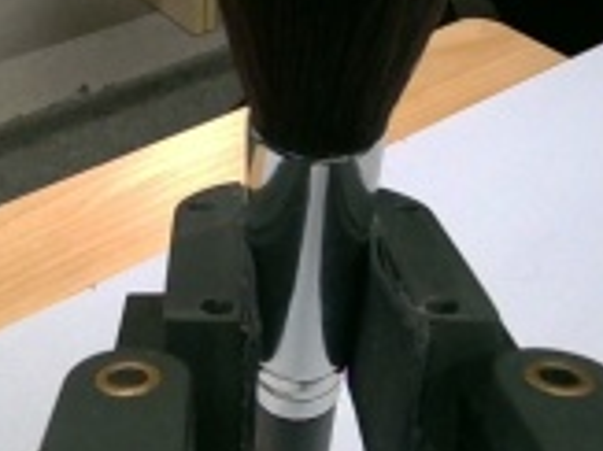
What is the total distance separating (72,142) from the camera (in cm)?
145.8

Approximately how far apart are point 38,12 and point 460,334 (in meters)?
1.861

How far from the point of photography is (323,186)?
0.083 m

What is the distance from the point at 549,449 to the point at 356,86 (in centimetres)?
3.5

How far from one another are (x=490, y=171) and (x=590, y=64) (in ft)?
0.485

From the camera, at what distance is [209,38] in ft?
5.734

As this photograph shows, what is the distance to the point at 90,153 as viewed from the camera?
1441mm

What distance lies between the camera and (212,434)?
0.260ft

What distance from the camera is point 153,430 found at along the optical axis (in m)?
0.063

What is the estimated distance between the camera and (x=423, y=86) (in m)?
0.546

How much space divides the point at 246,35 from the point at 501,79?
0.513 m

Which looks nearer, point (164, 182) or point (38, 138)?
point (164, 182)

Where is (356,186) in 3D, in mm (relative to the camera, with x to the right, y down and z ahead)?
(6, -4, 85)

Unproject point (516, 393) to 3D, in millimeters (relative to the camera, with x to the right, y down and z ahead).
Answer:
(18, 14, 71)

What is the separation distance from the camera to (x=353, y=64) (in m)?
0.075

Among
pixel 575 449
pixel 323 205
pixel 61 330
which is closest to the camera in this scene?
pixel 575 449

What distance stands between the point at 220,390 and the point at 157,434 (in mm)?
16

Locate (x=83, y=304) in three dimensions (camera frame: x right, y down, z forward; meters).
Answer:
(-0.097, 0.035, 0.349)

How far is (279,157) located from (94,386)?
0.030 meters

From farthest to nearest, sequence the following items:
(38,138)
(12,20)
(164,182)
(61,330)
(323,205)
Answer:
1. (12,20)
2. (38,138)
3. (164,182)
4. (61,330)
5. (323,205)

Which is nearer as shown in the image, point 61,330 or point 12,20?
point 61,330

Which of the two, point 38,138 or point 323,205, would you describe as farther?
point 38,138

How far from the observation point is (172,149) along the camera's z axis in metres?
0.469
